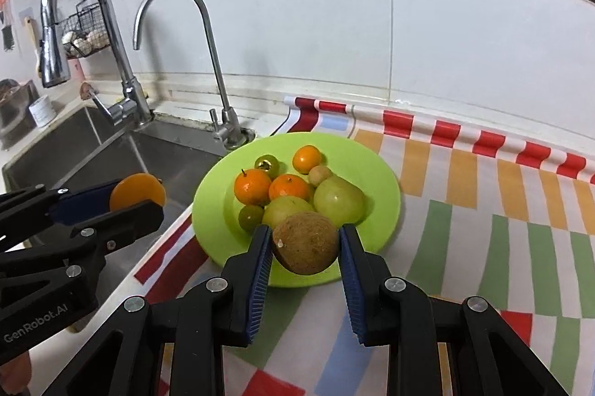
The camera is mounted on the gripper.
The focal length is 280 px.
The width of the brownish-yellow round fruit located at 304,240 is 0.026 metres.
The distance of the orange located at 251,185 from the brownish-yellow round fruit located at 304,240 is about 0.184 metres.
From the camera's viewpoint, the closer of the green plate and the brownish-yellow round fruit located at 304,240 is the brownish-yellow round fruit.
